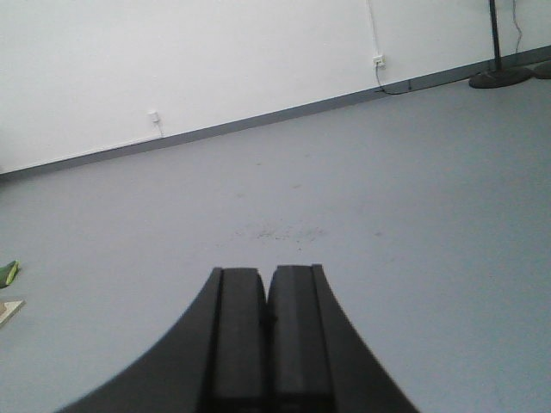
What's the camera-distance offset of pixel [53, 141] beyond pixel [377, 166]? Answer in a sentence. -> The front-to-back separation from pixel [377, 166] back to pixel [53, 141] is 179 cm.
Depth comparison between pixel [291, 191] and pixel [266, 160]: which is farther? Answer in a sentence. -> For pixel [291, 191] versus pixel [266, 160], the deeper object is pixel [266, 160].
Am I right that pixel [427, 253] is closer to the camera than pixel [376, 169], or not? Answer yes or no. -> yes
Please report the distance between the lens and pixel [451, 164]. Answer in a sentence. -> The z-distance from the camera to pixel [451, 164] is 206 cm.
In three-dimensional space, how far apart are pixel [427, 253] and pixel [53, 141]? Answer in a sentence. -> The actual distance between pixel [427, 253] and pixel [53, 141] is close to 369 cm.
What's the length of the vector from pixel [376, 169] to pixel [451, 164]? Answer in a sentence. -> distance from pixel [376, 169] to pixel [451, 164] is roughly 36 cm
